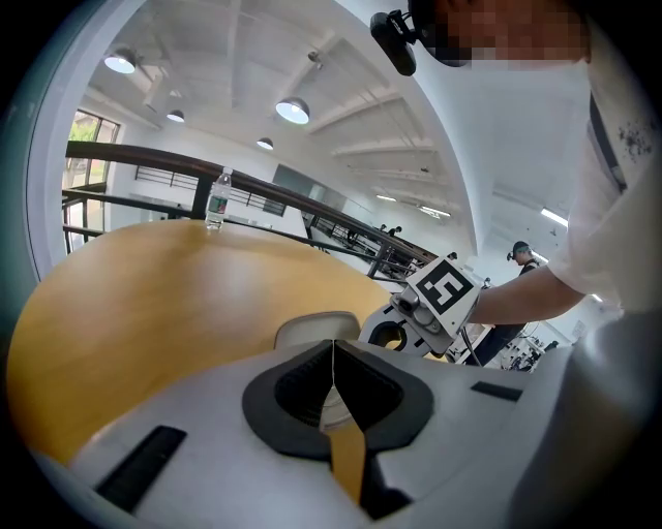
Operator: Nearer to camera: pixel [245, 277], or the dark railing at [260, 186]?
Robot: pixel [245, 277]
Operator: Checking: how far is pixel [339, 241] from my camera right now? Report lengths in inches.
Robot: 212.8 inches
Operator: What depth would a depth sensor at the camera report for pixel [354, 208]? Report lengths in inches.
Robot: 265.3 inches
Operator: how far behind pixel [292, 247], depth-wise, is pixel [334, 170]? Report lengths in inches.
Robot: 204.7 inches
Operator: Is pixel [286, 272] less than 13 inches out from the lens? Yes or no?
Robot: no
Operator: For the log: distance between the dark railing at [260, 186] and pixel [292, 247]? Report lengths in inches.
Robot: 12.5 inches
